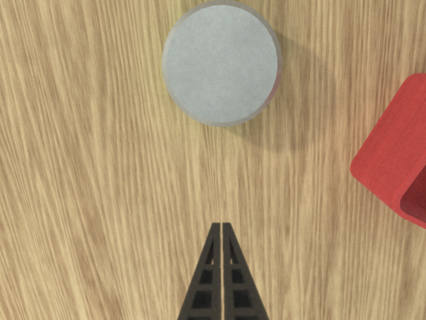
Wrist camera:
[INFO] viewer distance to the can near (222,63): 206 mm
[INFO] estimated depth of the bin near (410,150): 193 mm
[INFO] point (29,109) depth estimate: 258 mm
